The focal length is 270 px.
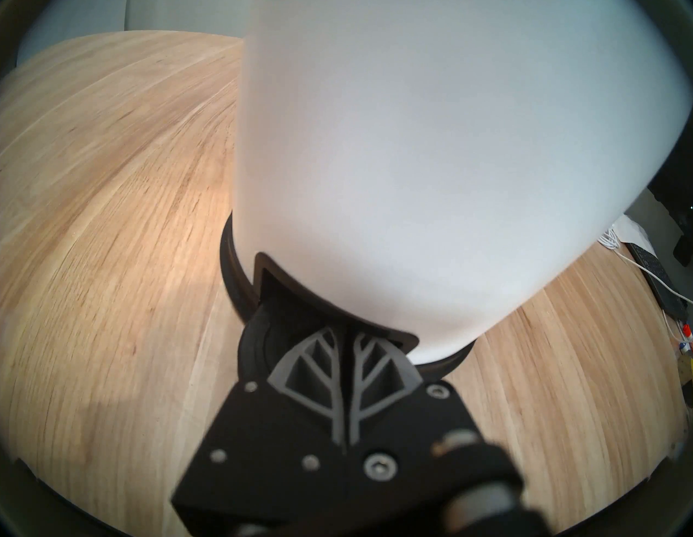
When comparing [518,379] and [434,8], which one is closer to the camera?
[434,8]

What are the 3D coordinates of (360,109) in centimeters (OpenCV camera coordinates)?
(0.3, -3.3, 5.3)

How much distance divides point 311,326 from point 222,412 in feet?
0.154

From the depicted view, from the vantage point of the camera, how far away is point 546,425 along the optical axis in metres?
0.141

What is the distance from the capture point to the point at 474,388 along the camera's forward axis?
0.146m

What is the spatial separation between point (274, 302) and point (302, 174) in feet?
0.199

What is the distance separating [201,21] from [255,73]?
265.1 centimetres

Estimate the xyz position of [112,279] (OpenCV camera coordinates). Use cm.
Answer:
(-12.0, 0.6, 12.0)

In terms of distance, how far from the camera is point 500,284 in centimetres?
7.9

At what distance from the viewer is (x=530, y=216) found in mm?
61

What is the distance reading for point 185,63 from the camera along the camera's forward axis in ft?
1.135

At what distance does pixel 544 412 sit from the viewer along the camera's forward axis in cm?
14.7

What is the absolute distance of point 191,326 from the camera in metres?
0.120

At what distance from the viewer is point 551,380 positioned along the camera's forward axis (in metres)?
0.166

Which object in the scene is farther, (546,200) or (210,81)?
(210,81)

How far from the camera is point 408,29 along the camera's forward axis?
0.041m

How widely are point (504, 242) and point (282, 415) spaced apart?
7.2 centimetres

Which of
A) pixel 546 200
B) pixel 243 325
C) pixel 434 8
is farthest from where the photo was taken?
pixel 243 325

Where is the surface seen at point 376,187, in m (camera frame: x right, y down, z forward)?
(0.007, -0.019, 0.062)

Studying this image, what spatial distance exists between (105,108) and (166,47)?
326mm

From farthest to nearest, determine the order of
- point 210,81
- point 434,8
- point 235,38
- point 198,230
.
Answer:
point 235,38 → point 210,81 → point 198,230 → point 434,8

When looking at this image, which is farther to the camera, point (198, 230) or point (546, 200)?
point (198, 230)

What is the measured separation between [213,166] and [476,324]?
21.2 cm
